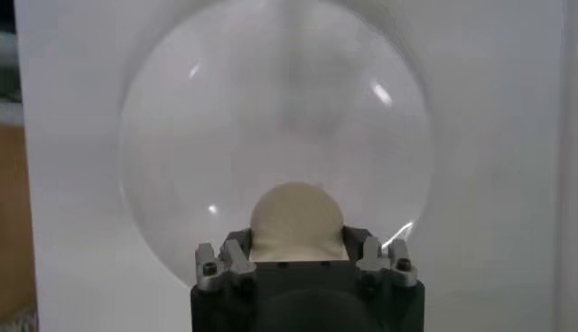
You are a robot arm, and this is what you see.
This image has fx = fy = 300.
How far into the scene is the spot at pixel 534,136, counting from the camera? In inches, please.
13.8
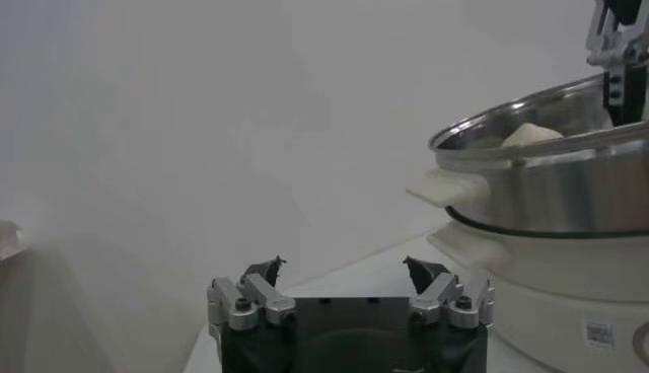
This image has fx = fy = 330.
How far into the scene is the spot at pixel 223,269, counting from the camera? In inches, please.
24.5
